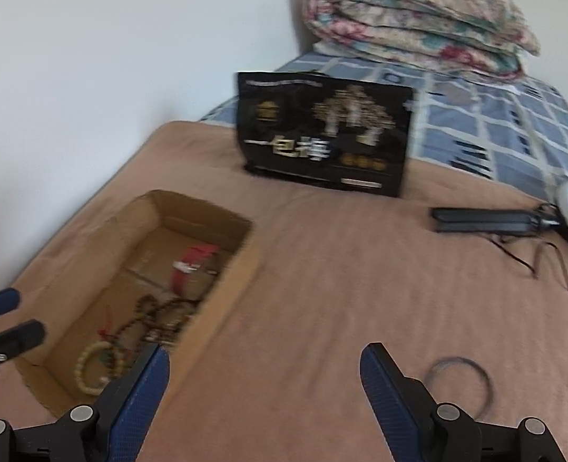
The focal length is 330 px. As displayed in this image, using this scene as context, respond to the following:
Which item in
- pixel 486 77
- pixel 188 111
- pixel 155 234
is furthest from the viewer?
pixel 486 77

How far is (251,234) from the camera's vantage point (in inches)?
12.20

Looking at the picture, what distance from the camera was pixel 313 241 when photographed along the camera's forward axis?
15.03 inches

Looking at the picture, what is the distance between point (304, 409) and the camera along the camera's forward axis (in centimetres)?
24.5

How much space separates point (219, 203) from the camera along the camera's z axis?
0.445m

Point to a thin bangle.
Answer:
(461, 381)

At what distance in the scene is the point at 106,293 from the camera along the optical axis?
13.46 inches

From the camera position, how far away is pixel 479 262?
1.111 feet

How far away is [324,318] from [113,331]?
225 millimetres

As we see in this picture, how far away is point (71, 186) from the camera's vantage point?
0.461m

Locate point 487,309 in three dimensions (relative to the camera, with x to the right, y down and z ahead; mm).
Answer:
(222, 79, 294)

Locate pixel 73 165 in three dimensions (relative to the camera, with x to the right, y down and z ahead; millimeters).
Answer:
(-348, -118, 453)

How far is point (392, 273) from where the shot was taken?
13.37 inches

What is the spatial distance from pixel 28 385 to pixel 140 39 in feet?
1.904

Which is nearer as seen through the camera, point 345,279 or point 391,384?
point 391,384

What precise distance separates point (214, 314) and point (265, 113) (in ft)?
0.893

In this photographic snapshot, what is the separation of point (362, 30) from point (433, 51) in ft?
0.755

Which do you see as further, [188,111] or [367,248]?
[188,111]
